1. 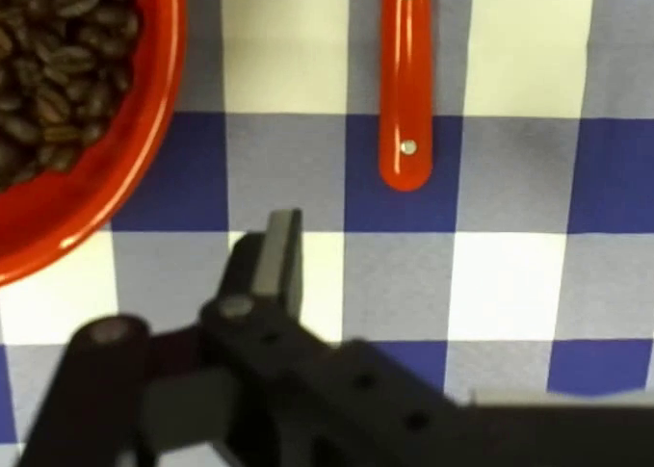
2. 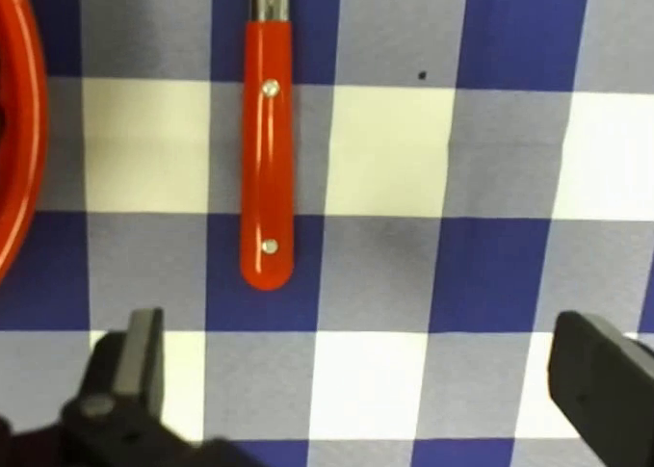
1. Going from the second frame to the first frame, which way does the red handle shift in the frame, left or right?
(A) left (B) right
(B) right
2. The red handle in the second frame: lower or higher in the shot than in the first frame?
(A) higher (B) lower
(B) lower
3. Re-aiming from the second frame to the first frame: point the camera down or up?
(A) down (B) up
(A) down
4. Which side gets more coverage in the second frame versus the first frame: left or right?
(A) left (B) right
(B) right
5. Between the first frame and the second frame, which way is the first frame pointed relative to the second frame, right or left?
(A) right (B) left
(B) left
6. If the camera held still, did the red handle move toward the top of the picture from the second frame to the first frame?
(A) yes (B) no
(A) yes
